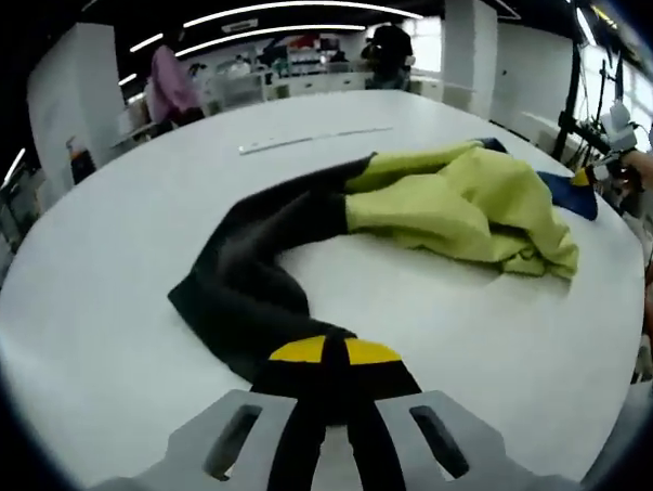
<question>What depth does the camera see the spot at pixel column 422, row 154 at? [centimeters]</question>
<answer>approximately 22.6 centimeters</answer>
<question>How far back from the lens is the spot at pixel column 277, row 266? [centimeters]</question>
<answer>approximately 17.0 centimeters</answer>
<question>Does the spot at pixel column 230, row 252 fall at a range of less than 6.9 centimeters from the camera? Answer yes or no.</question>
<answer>no</answer>
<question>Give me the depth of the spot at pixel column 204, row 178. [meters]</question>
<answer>approximately 0.316 meters</answer>
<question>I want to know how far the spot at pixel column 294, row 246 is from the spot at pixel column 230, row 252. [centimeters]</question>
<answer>approximately 5.5 centimeters</answer>
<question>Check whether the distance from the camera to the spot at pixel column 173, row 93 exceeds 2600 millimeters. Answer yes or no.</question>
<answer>no</answer>
